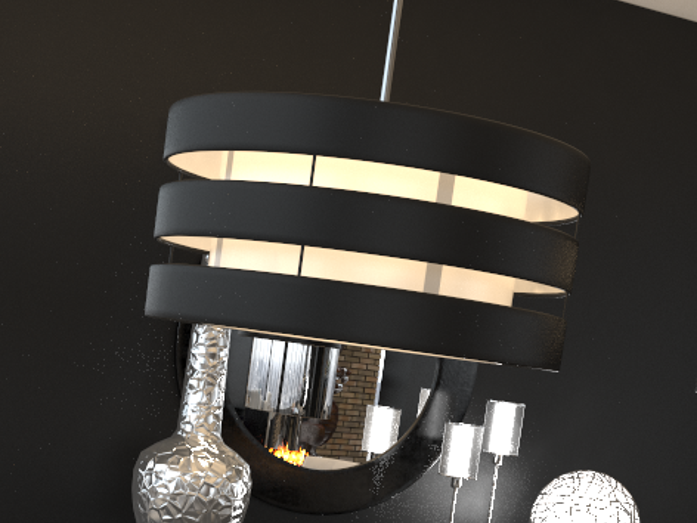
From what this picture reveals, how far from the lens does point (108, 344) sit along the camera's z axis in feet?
13.1

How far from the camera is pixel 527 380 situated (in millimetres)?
4602

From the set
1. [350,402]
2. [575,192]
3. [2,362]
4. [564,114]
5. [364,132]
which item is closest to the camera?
[364,132]

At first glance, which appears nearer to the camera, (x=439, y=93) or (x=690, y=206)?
(x=439, y=93)

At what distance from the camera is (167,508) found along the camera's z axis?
3.56m

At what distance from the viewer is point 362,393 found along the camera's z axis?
4.33 metres

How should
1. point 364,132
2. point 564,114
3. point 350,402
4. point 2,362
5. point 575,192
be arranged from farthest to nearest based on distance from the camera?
point 564,114 > point 350,402 > point 2,362 > point 575,192 > point 364,132

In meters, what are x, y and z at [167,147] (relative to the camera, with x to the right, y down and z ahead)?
(-0.22, -0.14, 1.63)

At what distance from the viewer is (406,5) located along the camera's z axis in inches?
174

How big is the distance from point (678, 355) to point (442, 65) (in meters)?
1.40

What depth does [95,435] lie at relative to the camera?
13.0 feet

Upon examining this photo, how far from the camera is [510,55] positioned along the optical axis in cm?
457

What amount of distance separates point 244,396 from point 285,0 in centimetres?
124

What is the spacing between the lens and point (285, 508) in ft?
13.8

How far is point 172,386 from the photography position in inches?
161

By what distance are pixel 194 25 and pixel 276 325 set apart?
2.82 m

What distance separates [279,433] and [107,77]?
47.9 inches

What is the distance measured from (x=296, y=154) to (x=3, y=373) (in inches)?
101

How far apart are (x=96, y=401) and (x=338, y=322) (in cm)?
269

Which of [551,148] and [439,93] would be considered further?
[439,93]

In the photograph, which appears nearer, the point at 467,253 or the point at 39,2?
the point at 467,253

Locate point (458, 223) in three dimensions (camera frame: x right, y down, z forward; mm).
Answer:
(120, -39, 1455)

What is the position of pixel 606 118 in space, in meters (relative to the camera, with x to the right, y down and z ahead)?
(0.90, -0.49, 4.73)
